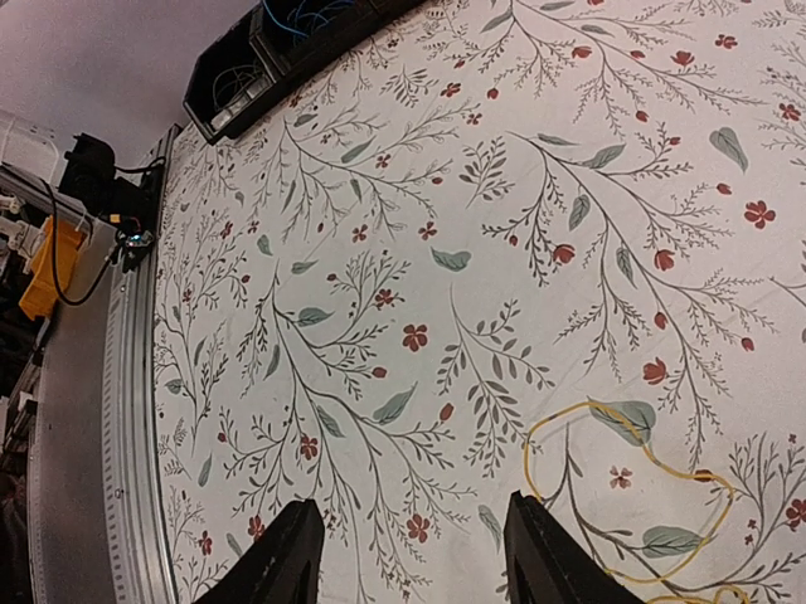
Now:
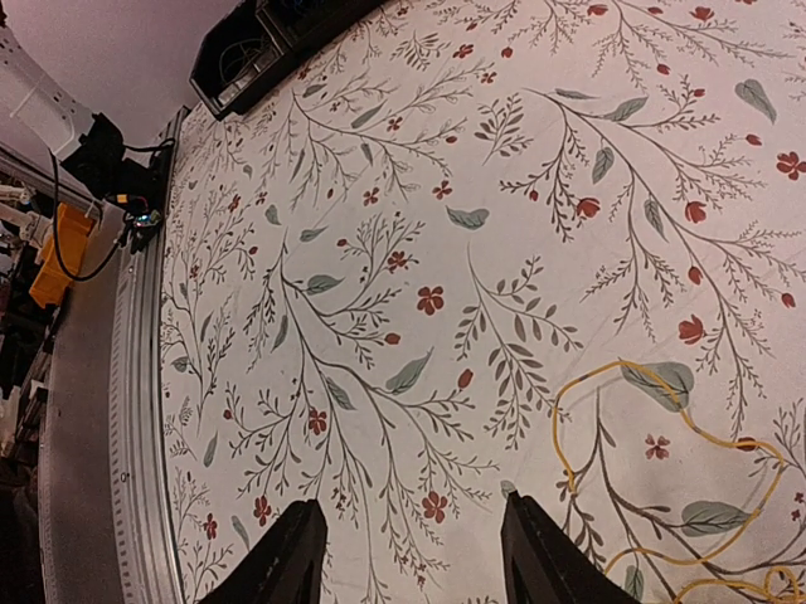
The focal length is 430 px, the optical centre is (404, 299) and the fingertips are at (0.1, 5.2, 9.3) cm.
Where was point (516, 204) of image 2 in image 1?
[497, 248]
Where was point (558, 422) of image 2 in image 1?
[530, 453]
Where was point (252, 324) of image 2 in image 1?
[245, 351]
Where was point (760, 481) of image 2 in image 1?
[716, 509]
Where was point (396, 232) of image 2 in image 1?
[383, 270]
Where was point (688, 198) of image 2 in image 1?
[658, 246]
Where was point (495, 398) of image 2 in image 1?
[474, 430]
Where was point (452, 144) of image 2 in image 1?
[438, 185]
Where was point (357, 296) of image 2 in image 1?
[346, 330]
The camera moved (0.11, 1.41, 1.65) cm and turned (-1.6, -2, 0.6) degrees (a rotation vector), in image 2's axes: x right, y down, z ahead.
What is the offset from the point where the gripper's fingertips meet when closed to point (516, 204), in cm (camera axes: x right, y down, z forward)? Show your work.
Same point in image 1: (497, 248)
Lens distortion: too large to triangulate
Depth by eye ≈ 21.6 cm
Right of the camera ≈ 5.9 cm
Down from the camera ≈ -5.0 cm
Offset = (right, down, depth) - fingertips = (5.9, -5.0, 21.6) - (0.1, 5.2, 9.3) = (5.8, -10.2, 12.3) cm
Between the fingers? no
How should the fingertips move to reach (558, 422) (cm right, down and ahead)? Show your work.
Same point in image 1: (530, 453)
Lens distortion: too large to triangulate
Depth by eye ≈ 16.9 cm
Right of the camera ≈ 6.5 cm
Down from the camera ≈ 5.2 cm
Offset = (right, down, depth) - fingertips = (6.5, 5.2, 16.9) - (0.1, 5.2, 9.3) = (6.4, 0.0, 7.6) cm
Between the fingers? no
